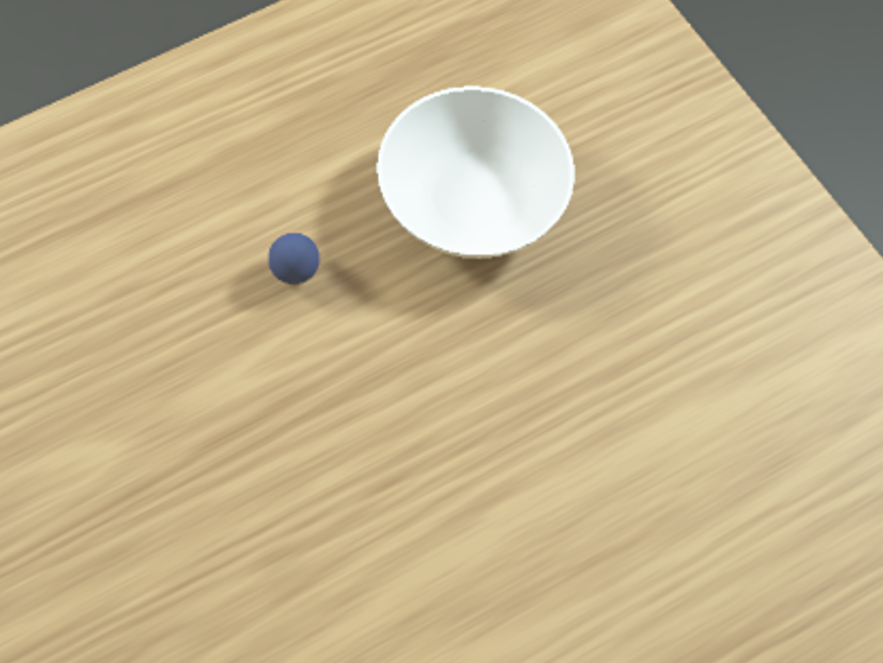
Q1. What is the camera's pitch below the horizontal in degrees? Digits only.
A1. 64

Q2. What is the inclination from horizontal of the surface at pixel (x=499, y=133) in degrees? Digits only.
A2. 46

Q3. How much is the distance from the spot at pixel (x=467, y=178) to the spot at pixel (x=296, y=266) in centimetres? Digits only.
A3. 16.8

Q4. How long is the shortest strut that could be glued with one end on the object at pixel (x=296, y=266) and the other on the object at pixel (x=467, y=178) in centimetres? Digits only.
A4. 6.3

